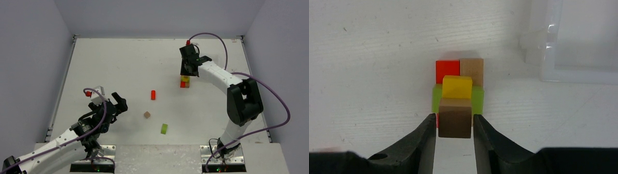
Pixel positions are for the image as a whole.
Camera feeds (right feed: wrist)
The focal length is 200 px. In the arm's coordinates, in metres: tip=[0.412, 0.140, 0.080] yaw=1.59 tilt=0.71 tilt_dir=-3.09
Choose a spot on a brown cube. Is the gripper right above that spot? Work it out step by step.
Brown cube: pixel (455, 112)
Spot straight below the gripper: (456, 115)
Offset right in the picture: about 0.000 m
Offset up in the picture: about 0.003 m
Picture right, in the arm's axes = (cos(yaw), sin(yaw)) = (cos(1.59), sin(1.59)) = (-0.019, 1.000)
Picture up, in the arm's axes = (-sin(yaw), cos(yaw)) = (-1.000, -0.019)
Move = offset right * picture right + offset up * picture up = 0.000 * (-0.019, 1.000) + 0.003 * (-1.000, -0.019) = (-0.003, 0.000) m
Goal = tip + move = (0.412, 0.140) + (-0.003, 0.000) = (0.409, 0.140) m
Distance to move = sqrt((-0.003)^2 + 0.000^2) = 0.003 m
Lined up (within 0.02 m)? 0.003 < 0.02, so yes
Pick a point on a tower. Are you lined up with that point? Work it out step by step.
Tower: pixel (457, 87)
Spot straight below the gripper: (456, 115)
Offset right in the picture: about 0.000 m
Offset up in the picture: about 0.017 m
Picture right, in the arm's axes = (cos(yaw), sin(yaw)) = (cos(1.59), sin(1.59)) = (-0.019, 1.000)
Picture up, in the arm's axes = (-sin(yaw), cos(yaw)) = (-1.000, -0.019)
Move = offset right * picture right + offset up * picture up = 0.000 * (-0.019, 1.000) + 0.017 * (-1.000, -0.019) = (-0.017, 0.000) m
Goal = tip + move = (0.412, 0.140) + (-0.017, 0.000) = (0.395, 0.140) m
Distance to move = sqrt((-0.017)^2 + 0.000^2) = 0.017 m
Lined up (within 0.02 m)? 0.017 < 0.02, so yes
